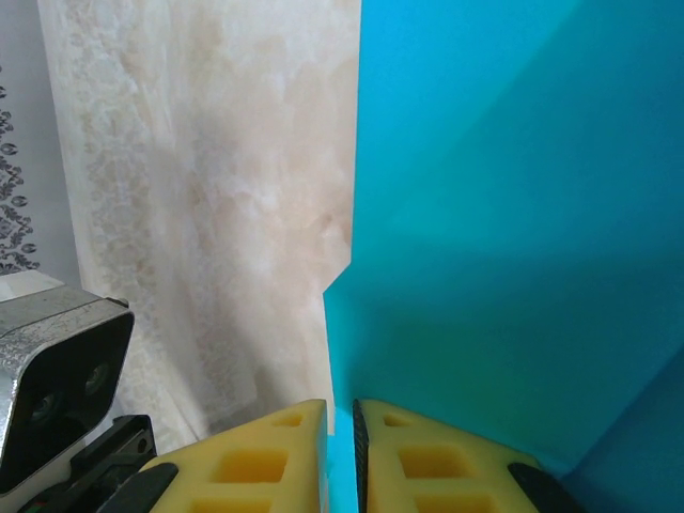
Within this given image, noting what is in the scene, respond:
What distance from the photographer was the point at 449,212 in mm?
68

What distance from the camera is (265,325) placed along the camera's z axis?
135mm

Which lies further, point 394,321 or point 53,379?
point 53,379

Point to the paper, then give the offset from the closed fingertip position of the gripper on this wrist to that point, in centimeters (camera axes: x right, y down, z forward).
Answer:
[513, 214], offset (2.4, -4.2, -3.3)

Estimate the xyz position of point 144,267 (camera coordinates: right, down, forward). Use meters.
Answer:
(-0.116, 0.004, 0.245)

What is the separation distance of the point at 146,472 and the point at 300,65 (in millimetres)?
87

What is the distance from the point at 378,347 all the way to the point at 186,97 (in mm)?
121

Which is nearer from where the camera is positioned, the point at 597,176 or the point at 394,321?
the point at 597,176

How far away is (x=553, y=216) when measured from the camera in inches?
2.20

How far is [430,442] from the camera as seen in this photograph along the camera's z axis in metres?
0.07

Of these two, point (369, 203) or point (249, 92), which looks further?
point (249, 92)

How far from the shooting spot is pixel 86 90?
0.938ft

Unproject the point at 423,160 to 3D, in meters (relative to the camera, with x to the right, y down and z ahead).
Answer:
(0.014, -0.017, 0.071)

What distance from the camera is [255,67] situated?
113 mm

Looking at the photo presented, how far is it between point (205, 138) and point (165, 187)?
5.7cm

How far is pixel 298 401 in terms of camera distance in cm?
12.8

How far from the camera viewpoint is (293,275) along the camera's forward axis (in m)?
0.12

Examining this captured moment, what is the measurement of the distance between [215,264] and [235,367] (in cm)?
4.0
